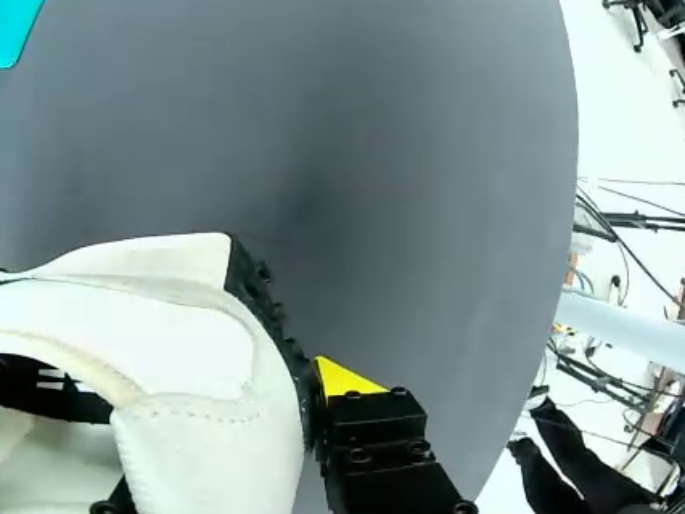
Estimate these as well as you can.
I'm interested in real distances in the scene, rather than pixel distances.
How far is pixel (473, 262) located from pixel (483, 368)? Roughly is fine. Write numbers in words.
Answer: thirteen centimetres
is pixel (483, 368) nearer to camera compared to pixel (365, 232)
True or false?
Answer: false
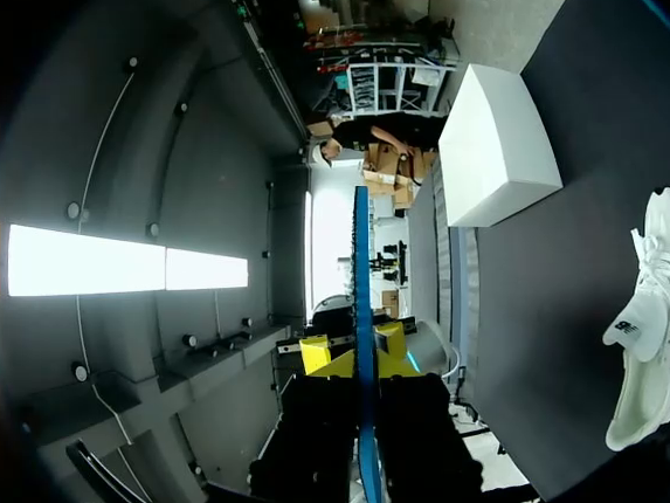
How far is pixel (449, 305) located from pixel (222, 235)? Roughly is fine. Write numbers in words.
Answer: three hundred thirty-nine centimetres
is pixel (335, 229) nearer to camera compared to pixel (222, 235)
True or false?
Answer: false
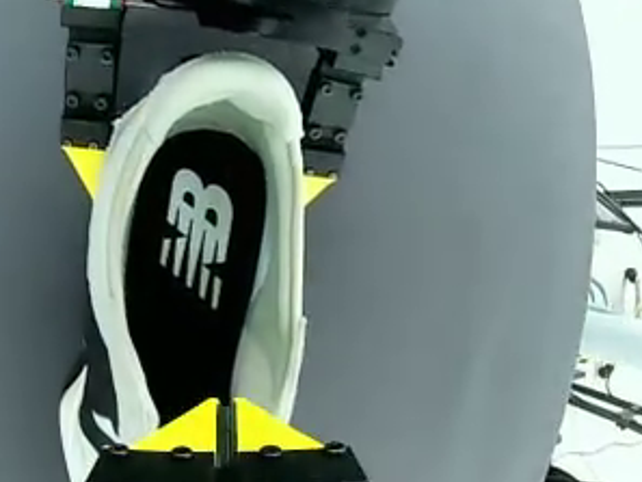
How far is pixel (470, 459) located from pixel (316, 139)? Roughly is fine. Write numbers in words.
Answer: twenty-eight centimetres
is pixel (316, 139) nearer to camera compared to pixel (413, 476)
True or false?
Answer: true
